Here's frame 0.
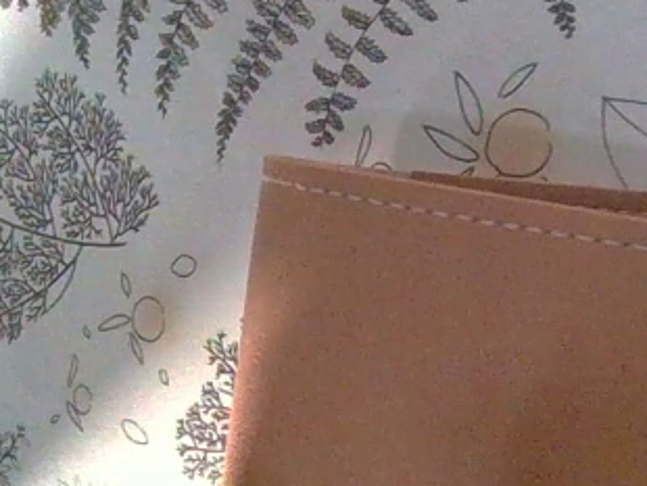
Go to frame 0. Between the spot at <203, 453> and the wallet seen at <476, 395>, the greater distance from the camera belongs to the spot at <203, 453>.
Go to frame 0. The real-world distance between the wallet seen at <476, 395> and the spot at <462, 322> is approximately 0.009 meters.
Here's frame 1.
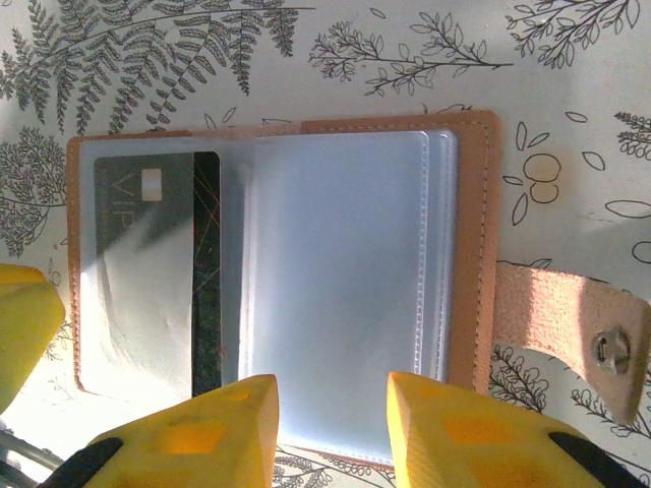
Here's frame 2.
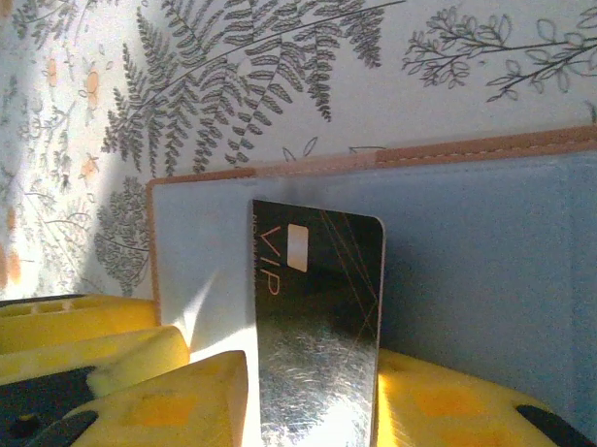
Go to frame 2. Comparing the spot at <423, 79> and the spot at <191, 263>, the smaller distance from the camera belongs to the spot at <423, 79>.
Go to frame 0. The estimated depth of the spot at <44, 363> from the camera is 0.182 meters.
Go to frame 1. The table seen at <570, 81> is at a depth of 0.101 meters.
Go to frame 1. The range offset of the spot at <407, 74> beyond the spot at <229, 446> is 0.054 meters.
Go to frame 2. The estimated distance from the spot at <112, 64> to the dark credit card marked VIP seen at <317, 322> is 0.169 meters.
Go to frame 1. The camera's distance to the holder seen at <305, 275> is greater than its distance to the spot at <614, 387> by 0.031 meters.
